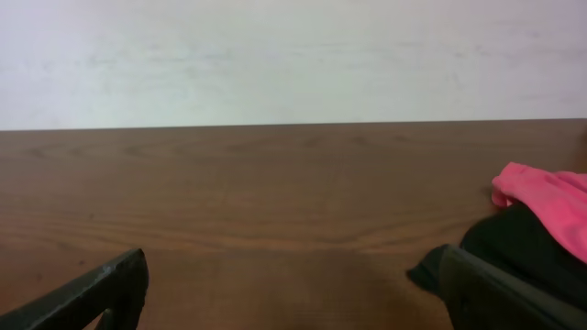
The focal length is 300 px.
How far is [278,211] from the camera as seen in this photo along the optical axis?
1.241 feet

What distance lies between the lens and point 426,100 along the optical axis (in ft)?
1.903

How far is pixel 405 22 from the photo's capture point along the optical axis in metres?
0.516

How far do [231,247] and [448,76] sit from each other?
49.7 centimetres

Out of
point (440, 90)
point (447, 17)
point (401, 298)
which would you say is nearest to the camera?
point (401, 298)

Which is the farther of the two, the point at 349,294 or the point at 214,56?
the point at 214,56

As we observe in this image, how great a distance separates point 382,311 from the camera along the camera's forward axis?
0.841ft

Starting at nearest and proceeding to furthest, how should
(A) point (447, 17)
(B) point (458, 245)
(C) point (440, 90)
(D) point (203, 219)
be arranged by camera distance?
(B) point (458, 245) → (D) point (203, 219) → (A) point (447, 17) → (C) point (440, 90)

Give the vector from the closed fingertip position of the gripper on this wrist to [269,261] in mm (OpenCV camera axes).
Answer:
(-22, 67, 214)

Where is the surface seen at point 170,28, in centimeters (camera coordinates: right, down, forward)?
(-22.1, -24.8, 54.2)

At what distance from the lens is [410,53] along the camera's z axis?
0.540m

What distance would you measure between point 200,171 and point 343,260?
271mm

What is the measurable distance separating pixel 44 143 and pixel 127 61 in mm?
238

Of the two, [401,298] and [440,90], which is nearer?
[401,298]

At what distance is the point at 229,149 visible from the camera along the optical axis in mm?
531

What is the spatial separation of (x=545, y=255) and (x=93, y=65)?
2.475 ft

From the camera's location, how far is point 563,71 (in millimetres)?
539

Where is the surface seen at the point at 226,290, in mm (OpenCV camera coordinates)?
(-61, 120, 282)

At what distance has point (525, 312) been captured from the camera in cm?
6.1

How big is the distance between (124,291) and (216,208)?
1.014 ft

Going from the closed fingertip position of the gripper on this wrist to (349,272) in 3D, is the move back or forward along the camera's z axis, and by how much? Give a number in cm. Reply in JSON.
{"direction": "forward", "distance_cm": 19.8}

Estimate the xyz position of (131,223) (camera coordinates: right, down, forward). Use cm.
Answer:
(-19.9, 7.5, 37.1)

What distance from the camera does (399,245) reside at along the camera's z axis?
32.0cm

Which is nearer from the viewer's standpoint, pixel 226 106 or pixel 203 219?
pixel 203 219

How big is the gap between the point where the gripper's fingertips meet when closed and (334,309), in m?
0.194

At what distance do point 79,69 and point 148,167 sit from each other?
0.944 feet

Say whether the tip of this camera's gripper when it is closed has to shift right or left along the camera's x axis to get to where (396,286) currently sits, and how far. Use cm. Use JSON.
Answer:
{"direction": "right", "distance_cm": 9.9}
